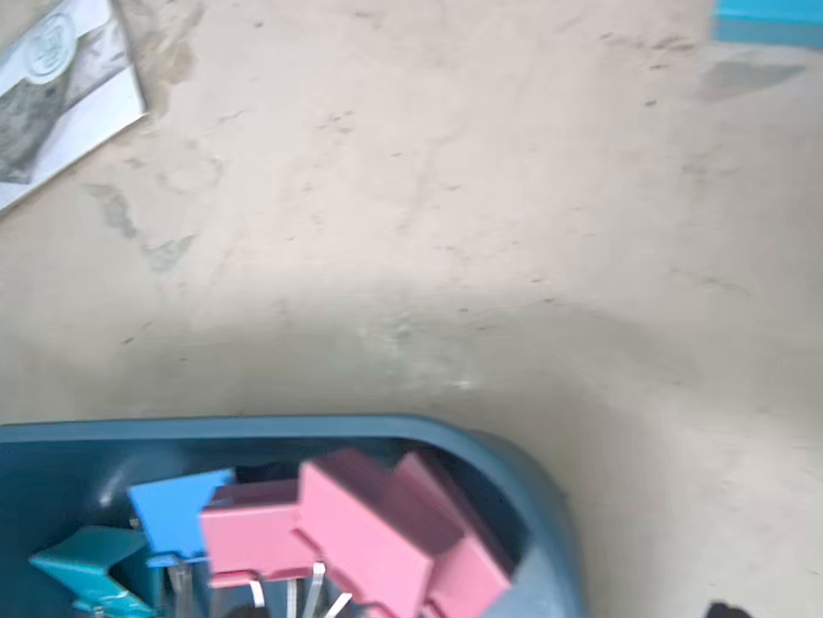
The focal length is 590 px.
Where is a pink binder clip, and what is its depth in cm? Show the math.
Position in the image: (382, 536)
Opposite edges: (300, 494), (431, 578)
Apparent span = √((431 − 300)² + (578 − 494)²) = 156 px
Real span ≈ 5.0 cm
Depth = focal length × real span / apparent span = 590 × 5.0 / 156 = 18.9 cm
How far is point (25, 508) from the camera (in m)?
0.242
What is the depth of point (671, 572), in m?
0.196
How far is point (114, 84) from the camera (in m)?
0.287
